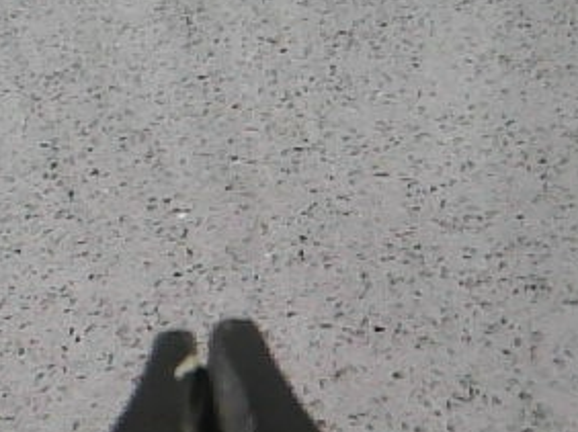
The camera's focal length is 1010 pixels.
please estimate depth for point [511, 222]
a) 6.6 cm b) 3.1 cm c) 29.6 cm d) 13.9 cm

c)

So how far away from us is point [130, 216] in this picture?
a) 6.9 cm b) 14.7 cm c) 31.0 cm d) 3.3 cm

c)

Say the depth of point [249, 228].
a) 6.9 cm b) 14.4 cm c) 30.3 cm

c)

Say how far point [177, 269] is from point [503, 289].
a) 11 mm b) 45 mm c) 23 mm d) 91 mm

d)

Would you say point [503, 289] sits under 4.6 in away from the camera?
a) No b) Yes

a)

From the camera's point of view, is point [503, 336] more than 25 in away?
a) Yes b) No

b)

